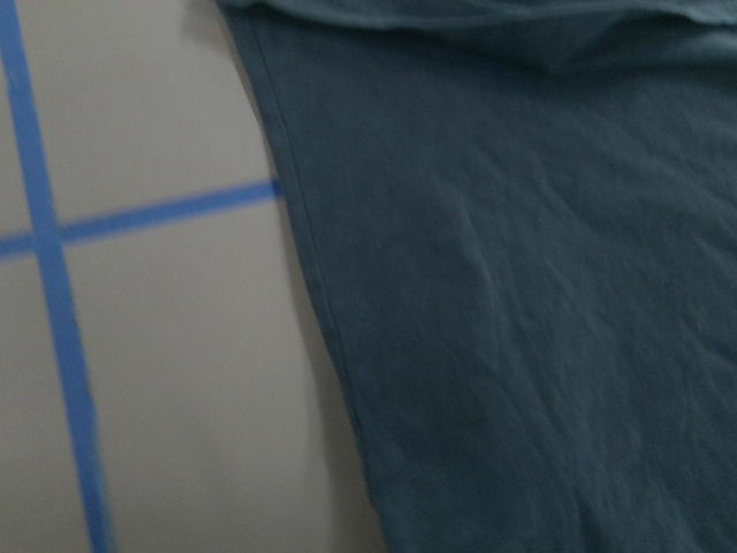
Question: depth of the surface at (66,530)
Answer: The camera is separated from the surface at (66,530) by 7.2 inches.

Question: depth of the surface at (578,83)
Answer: The camera is separated from the surface at (578,83) by 11.4 inches.

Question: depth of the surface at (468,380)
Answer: The camera is separated from the surface at (468,380) by 8.8 inches.

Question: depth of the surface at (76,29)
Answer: The camera is separated from the surface at (76,29) by 9.8 inches.

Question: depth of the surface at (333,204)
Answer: The camera is separated from the surface at (333,204) by 9.3 inches.

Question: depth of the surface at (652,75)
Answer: The camera is separated from the surface at (652,75) by 11.9 inches.

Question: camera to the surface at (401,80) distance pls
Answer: The surface at (401,80) appears at a camera distance of 10.5 inches.

